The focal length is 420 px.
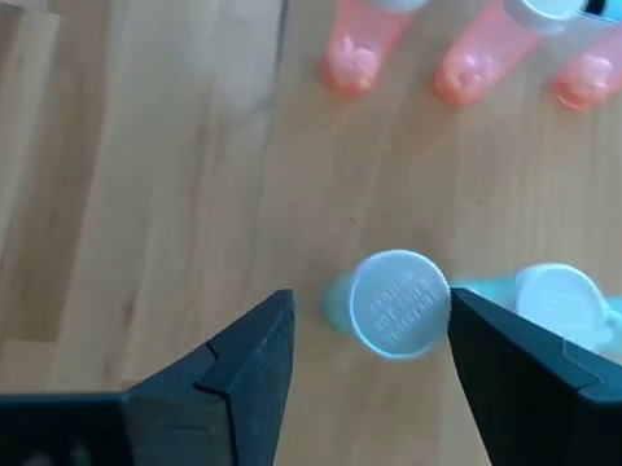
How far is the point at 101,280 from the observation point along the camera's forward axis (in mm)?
291

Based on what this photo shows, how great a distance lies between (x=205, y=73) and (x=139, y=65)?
0.047m

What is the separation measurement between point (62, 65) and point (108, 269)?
0.151 meters

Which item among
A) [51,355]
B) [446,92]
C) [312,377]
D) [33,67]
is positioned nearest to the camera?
[312,377]

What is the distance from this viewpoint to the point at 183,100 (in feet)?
1.041

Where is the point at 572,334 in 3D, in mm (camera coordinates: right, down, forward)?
(68, 27, 105)

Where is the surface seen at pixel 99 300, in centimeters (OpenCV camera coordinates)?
(-14.1, 4.5, 28.8)

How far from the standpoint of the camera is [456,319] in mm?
97

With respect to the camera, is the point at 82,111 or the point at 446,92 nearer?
the point at 446,92

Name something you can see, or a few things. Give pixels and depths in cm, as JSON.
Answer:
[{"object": "green bottle", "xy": [398, 303], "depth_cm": 10.1}]

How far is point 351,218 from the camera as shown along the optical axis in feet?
0.546

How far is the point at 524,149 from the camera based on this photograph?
0.183m

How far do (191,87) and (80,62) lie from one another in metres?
0.078

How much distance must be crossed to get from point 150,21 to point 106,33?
3.3 centimetres

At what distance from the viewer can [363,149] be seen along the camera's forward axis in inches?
6.77

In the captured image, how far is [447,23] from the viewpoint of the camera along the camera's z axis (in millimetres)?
187

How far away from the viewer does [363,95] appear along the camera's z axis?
0.175 meters

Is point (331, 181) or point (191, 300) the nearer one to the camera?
point (331, 181)
